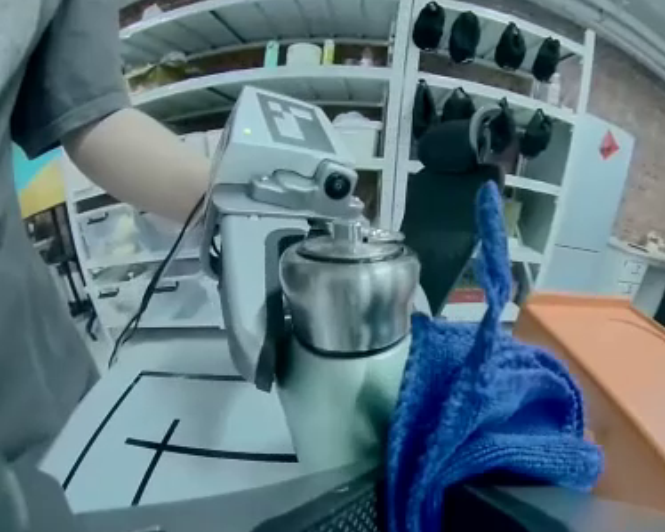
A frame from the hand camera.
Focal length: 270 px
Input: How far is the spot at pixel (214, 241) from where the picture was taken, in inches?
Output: roughly 7.4 in
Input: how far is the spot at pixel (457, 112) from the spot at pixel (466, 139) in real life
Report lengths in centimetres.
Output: roughly 78.0 cm
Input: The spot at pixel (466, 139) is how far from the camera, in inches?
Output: roughly 20.6 in
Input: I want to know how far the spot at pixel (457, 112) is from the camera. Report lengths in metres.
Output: roughly 1.112 m
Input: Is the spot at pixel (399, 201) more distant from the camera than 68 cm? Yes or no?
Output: yes
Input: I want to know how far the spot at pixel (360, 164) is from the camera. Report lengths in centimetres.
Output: roughly 133.6 cm
